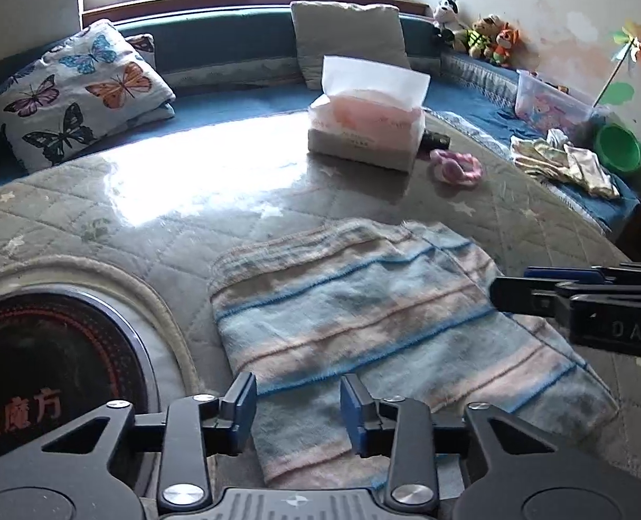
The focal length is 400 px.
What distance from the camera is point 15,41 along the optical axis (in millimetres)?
1110

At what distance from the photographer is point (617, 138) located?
1.282 meters

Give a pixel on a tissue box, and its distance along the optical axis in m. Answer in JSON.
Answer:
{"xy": [366, 125], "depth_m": 0.401}

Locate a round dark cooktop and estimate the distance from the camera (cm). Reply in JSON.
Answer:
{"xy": [11, 386], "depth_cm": 18.8}

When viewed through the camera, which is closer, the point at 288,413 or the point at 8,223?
the point at 288,413

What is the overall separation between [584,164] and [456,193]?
48.59 inches

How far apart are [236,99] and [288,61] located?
1.256ft

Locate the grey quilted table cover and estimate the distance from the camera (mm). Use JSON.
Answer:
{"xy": [138, 212], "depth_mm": 330}

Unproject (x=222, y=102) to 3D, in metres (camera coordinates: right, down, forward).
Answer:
(-0.394, -0.657, 1.485)

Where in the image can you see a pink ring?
[456, 167]

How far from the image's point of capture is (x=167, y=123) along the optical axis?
50.64 inches

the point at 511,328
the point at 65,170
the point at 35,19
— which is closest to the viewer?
the point at 511,328

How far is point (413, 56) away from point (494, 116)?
649 mm

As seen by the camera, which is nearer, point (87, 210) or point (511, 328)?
point (511, 328)

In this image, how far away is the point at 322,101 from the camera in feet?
1.366

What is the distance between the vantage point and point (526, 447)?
0.242 ft

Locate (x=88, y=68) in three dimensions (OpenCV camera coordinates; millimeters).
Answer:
(-813, -708, 1099)

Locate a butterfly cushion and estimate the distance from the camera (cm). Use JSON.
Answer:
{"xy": [79, 91], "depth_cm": 107.3}

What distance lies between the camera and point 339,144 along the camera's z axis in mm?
417

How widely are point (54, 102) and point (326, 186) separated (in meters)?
1.209

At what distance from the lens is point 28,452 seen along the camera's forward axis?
5.5 cm

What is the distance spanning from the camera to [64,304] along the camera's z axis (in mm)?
246
